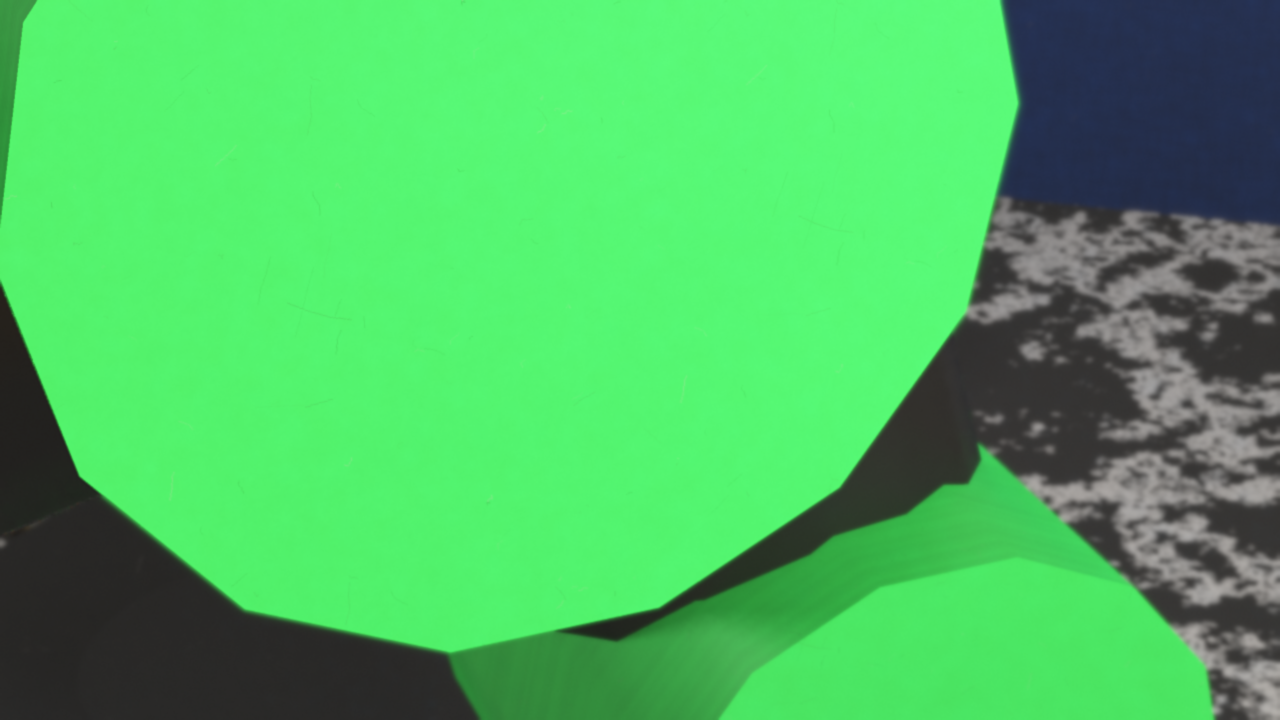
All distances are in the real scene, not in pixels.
distance from the spot at <22, 176> to the spot at <301, 90> is roughly 2.6 cm
The nearer to the camera, of the spot at <22, 176> and the spot at <1227, 202>, is the spot at <22, 176>.
The photo places the spot at <100, 622> at a depth of 80.7 cm.
From the viewpoint of this photo, the spot at <330, 231> is 25.7 cm away.
The distance of the spot at <330, 231> from the spot at <289, 339> is about 1.1 cm.
